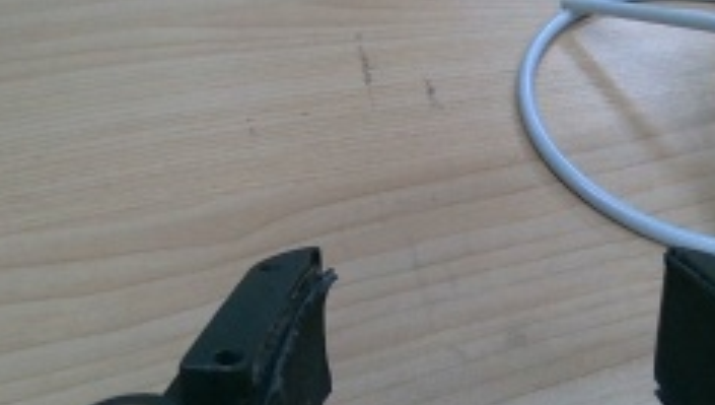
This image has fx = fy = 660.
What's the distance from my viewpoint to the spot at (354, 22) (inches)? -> 10.5
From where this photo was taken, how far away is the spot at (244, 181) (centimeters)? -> 21.6
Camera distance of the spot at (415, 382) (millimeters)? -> 166
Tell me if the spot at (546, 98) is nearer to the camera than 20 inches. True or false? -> True.
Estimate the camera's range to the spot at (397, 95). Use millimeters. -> 237
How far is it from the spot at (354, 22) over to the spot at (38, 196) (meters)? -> 0.130
